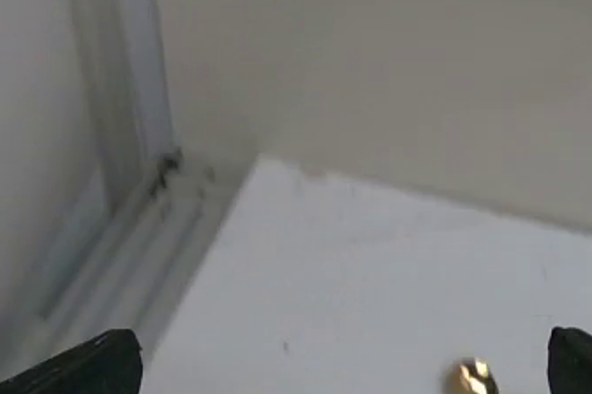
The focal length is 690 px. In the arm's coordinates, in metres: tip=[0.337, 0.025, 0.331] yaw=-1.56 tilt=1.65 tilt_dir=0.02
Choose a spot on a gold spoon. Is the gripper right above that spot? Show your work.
Gold spoon: pixel (473, 380)
Spot straight below the gripper: below the image
Gap right in the image ≈ 0.126 m
Gap up in the image ≈ 0.204 m
Image right, in the arm's axes = (cos(yaw), sin(yaw)) = (cos(-1.56), sin(-1.56)) = (0.011, -1.000)
Image up, in the arm's axes = (-sin(yaw), cos(yaw)) = (1.000, 0.011)
Move = gap right × image right + gap up × image up = 0.126 × (0.011, -1.000) + 0.204 × (1.000, 0.011) = (0.205, -0.124) m
New position = tip + move = (0.337, 0.025) + (0.205, -0.124) = (0.542, -0.099) m
Distance to move = √(0.205² + (-0.124)²) = 0.240 m
Lined up (within 0.02 m)? 0.240 ≥ 0.02, so no
